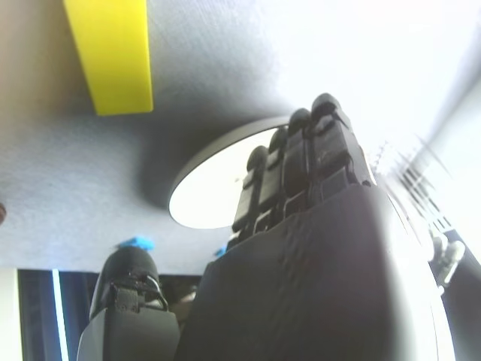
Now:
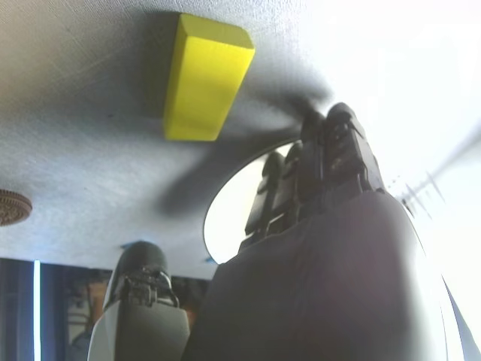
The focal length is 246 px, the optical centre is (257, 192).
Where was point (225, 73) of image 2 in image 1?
[122, 27]
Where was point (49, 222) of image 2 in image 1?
[32, 226]
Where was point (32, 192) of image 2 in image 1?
[1, 194]
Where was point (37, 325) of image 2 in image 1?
[62, 334]
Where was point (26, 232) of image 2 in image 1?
[14, 239]
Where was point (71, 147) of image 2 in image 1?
[15, 140]
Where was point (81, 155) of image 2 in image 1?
[29, 148]
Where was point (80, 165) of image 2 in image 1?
[34, 159]
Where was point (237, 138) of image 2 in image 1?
[187, 111]
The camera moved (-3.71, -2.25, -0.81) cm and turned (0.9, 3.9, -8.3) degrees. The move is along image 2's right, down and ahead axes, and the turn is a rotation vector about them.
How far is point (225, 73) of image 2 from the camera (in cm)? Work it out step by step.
Match in image 1: (122, 27)
Lens distortion: small
With the camera's turn undone = (122, 27) rotated by (-0.9, -3.9, 8.3) degrees = (127, 7)
Disparity in x = 127 - 225 = -98 px
Pixels from centre = 127 - 257 = -130 px
Depth = (focal length * move right - pixels from centre * move ahead) / disparity = (246 * (-3.71) - (-130) * (-0.81)) / (-98) = (-912.66 - 105.3) / (-98) = -1017.96 / (-98) = 10.4 cm
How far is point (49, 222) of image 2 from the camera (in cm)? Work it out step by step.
Match in image 1: (32, 226)
Lens distortion: small
With the camera's turn undone = (32, 226) rotated by (-0.9, -3.9, 8.3) degrees = (-4, 196)
Disparity in x = -4 - 49 = -53 px
Pixels from centre = -4 - 257 = -261 px
Depth = (focal length * move right - pixels from centre * move ahead) / disparity = (246 * (-3.71) - (-261) * (-0.81)) / (-53) = (-912.66 - 211.41) / (-53) = -1124.07 / (-53) = 21.2 cm
